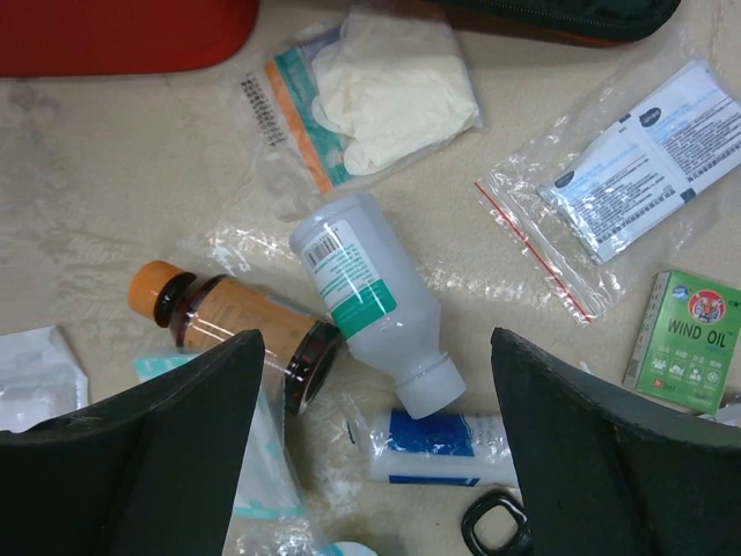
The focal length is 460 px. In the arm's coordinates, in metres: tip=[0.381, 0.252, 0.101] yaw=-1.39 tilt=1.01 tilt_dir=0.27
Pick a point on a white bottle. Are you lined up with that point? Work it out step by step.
White bottle: at (382, 306)
Spot straight below the gripper: (389, 340)
Offset right in the picture ≈ -0.003 m
Offset up in the picture ≈ 0.014 m
Picture right, in the arm's axes = (cos(yaw), sin(yaw)) = (cos(-1.39), sin(-1.39)) = (0.180, -0.984)
Picture up, in the arm's axes = (-sin(yaw), cos(yaw)) = (0.984, 0.180)
Move = offset right × picture right + offset up × picture up = -0.003 × (0.180, -0.984) + 0.014 × (0.984, 0.180) = (0.013, 0.005) m
Goal = tip + move = (0.381, 0.252) + (0.013, 0.005) = (0.394, 0.257) m
Length of the move = √(0.013² + 0.005²) = 0.014 m
Lined up (within 0.02 m)? 0.014 < 0.02, so yes
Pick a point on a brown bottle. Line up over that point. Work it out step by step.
Brown bottle: at (204, 313)
Spot straight below the gripper: (389, 340)
Offset right in the picture ≈ -0.081 m
Offset up in the picture ≈ 0.012 m
Picture right, in the arm's axes = (cos(yaw), sin(yaw)) = (cos(-1.39), sin(-1.39)) = (0.180, -0.984)
Picture up, in the arm's axes = (-sin(yaw), cos(yaw)) = (0.984, 0.180)
Move = offset right × picture right + offset up × picture up = -0.081 × (0.180, -0.984) + 0.012 × (0.984, 0.180) = (-0.003, 0.082) m
Goal = tip + move = (0.381, 0.252) + (-0.003, 0.082) = (0.378, 0.334) m
Length of the move = √((-0.003)² + 0.082²) = 0.082 m
Already lined up (within 0.02 m)? 0.082 ≥ 0.02, so no
